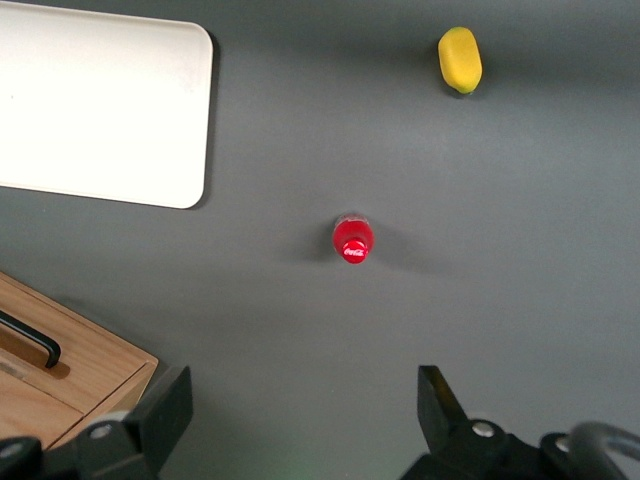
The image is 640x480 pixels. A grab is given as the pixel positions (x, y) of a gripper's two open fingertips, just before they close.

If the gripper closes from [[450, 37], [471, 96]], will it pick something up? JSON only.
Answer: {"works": false, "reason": "finger_hits_object"}

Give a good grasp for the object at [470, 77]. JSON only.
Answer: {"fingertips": [[426, 54], [487, 72]]}

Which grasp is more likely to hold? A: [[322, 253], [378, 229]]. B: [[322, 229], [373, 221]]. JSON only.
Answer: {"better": "A", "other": "slips"}

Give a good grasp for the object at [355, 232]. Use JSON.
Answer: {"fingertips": [[325, 244], [375, 234]]}

